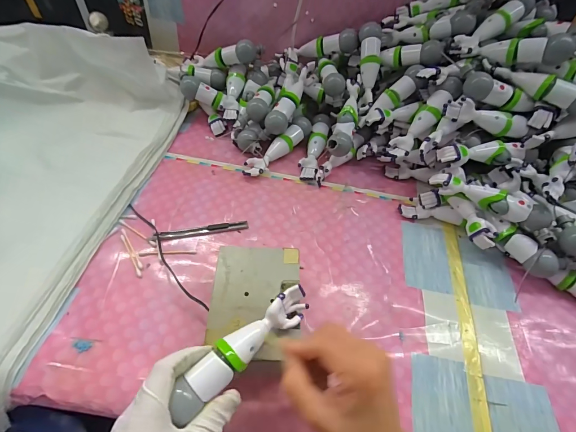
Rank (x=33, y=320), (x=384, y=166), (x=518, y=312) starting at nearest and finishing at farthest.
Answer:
(x=33, y=320) < (x=518, y=312) < (x=384, y=166)

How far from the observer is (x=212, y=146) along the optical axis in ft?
1.809

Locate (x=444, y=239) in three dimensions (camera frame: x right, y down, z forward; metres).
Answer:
(0.225, 0.034, 0.465)

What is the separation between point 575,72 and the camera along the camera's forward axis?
1.386 ft

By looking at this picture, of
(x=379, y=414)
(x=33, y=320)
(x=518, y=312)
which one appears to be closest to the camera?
(x=379, y=414)

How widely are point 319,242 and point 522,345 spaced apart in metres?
0.265

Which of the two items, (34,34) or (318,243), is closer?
(318,243)

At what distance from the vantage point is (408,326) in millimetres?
381

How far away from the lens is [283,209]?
478 millimetres

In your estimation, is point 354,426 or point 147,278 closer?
point 354,426

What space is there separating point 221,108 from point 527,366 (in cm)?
55.2

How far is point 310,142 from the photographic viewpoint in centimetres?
55.0

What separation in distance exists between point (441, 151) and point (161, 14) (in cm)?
57.4

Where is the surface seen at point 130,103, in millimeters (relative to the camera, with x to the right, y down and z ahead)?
(-284, -203, 584)

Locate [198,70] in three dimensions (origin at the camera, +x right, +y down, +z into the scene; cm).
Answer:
(-16.4, -26.6, 59.4)

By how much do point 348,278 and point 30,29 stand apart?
688 millimetres

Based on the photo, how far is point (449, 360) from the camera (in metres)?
0.355

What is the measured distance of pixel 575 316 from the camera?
0.404 meters

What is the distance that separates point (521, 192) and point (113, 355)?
21.71 inches

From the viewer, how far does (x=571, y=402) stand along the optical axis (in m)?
0.339

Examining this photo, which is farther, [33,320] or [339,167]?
[339,167]

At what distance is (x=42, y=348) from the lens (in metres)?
0.339

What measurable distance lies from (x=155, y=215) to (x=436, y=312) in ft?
1.276
